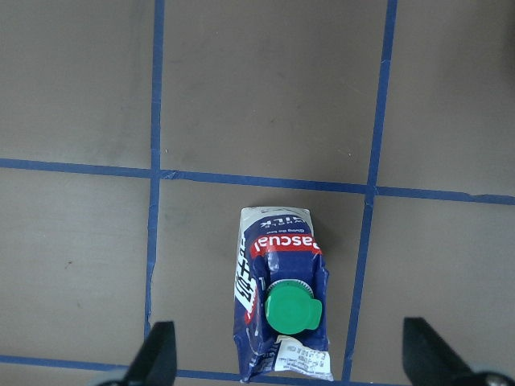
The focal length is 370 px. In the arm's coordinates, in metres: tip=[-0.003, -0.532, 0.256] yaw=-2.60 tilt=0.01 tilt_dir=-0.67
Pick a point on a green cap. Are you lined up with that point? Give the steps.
Green cap: pixel (292, 311)
Where the gripper would land: (278, 270)
Offset right in the picture ≈ 0.008 m
Offset up in the picture ≈ -0.022 m
Picture right, in the arm's axes = (cos(yaw), sin(yaw)) = (cos(-2.60), sin(-2.60)) = (-0.857, -0.516)
Picture up, in the arm's axes = (-sin(yaw), cos(yaw)) = (0.516, -0.857)
Move = offset right × picture right + offset up × picture up = 0.008 × (-0.857, -0.516) + (-0.022) × (0.516, -0.857) = (-0.018, 0.015) m
Target = tip + move = (-0.003, -0.532) + (-0.018, 0.015) = (-0.021, -0.517) m
Distance to move = √((-0.018)² + 0.015²) = 0.023 m
Lined up (within 0.02 m)? 0.023 ≥ 0.02, so no
